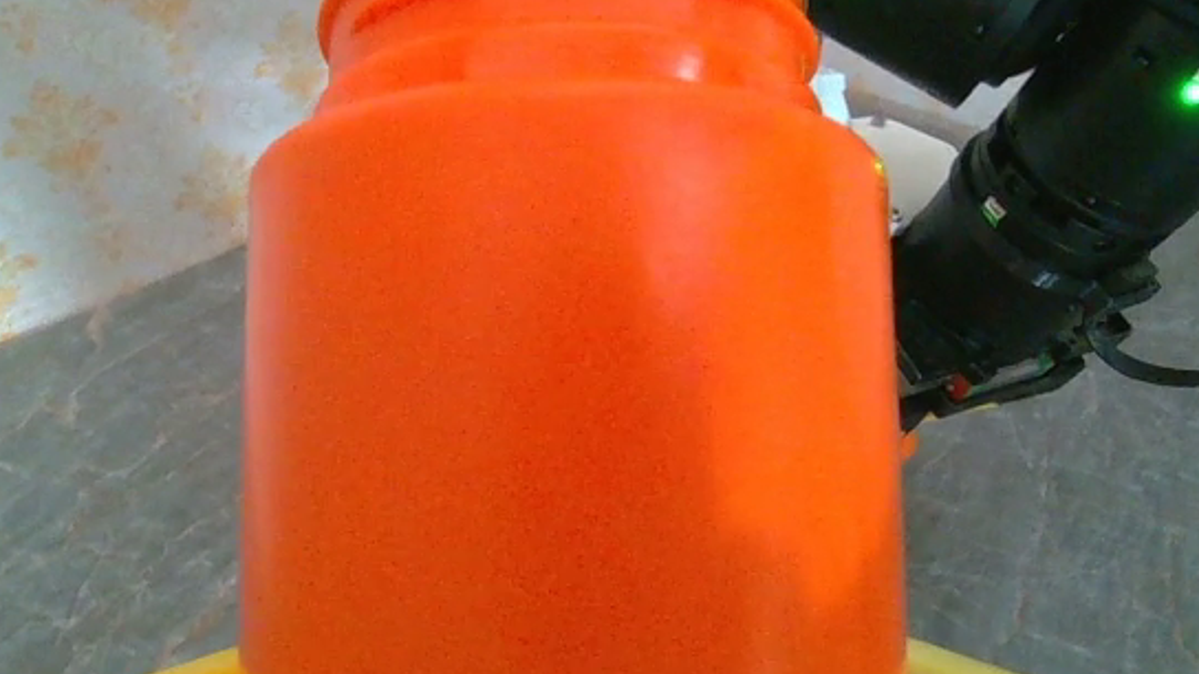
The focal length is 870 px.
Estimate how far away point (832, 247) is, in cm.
5.9
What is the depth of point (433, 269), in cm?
5.3
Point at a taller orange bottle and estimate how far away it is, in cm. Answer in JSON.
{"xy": [574, 439], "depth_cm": 5.2}
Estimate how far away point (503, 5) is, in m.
0.06
